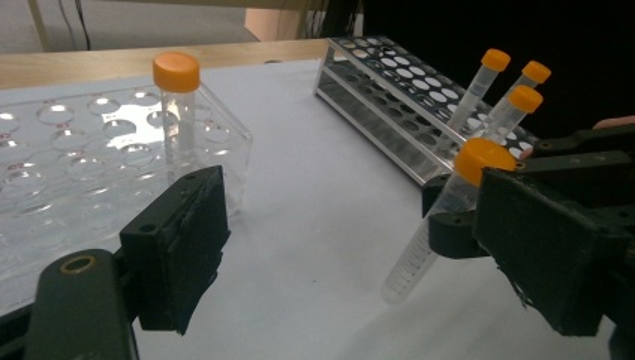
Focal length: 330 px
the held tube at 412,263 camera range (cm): 17.1
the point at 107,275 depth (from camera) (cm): 6.2
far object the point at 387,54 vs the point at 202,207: point at 387,54
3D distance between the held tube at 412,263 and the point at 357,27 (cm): 154.8
